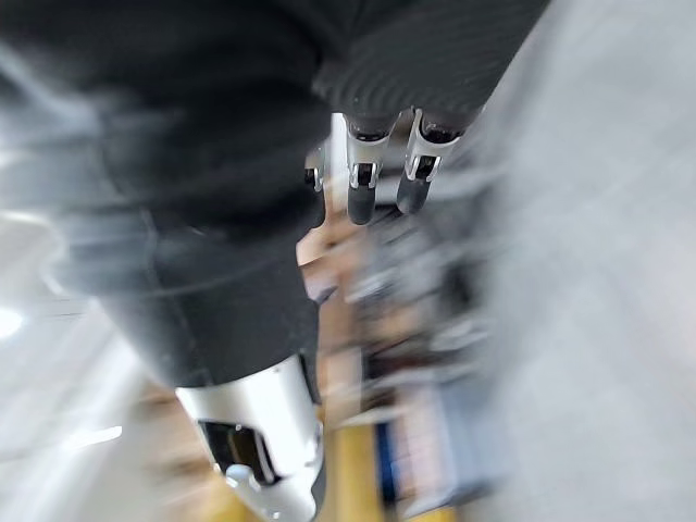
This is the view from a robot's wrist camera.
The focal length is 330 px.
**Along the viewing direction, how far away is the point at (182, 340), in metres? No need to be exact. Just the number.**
0.12

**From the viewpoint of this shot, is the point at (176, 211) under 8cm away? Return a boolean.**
True

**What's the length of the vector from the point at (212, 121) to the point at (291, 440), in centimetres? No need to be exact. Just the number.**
16

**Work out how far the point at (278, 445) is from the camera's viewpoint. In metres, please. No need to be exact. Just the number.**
0.16

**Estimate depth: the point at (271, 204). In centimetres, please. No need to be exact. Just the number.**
8

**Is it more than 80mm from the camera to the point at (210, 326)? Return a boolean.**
True

